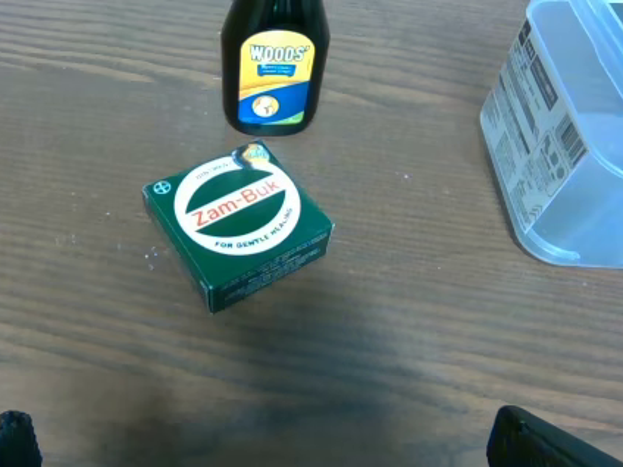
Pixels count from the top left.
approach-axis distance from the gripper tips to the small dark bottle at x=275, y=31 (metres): 0.17
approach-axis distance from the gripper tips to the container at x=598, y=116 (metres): 0.12
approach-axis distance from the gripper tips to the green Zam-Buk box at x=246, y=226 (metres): 0.12
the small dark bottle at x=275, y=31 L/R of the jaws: right
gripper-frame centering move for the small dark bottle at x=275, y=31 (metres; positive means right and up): (0.01, 0.07)
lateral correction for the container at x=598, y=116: right
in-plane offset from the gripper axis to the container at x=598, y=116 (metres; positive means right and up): (0.14, 0.04)
